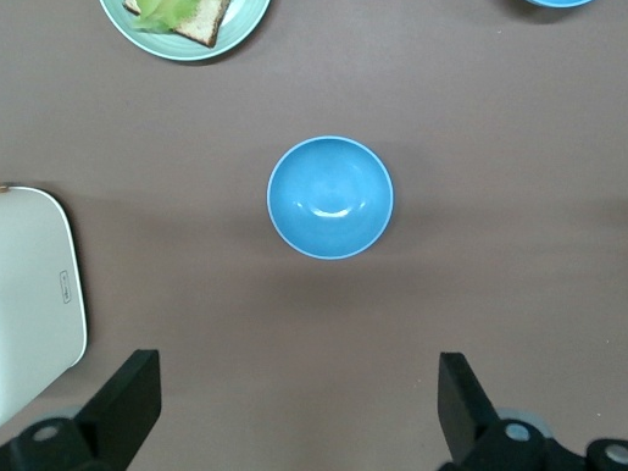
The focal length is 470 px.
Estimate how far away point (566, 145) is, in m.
0.543
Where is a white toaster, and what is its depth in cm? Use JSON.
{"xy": [12, 321], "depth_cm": 45.8}
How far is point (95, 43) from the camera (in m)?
0.545
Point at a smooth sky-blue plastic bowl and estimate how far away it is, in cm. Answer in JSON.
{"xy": [329, 187], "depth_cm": 54.5}
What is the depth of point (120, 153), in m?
0.563
